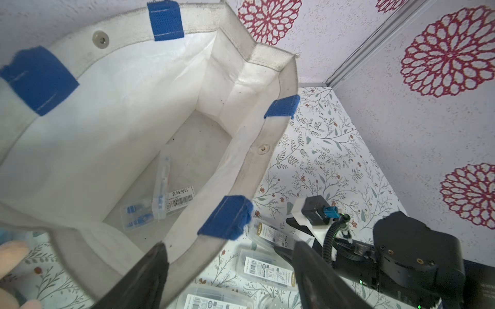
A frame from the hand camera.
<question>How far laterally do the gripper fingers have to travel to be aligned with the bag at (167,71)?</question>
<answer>Left by 0.093 meters</answer>
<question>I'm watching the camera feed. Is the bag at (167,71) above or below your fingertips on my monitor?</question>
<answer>Above</answer>
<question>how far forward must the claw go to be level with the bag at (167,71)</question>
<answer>0.198 meters</answer>
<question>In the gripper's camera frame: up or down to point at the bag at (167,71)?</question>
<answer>Up</answer>
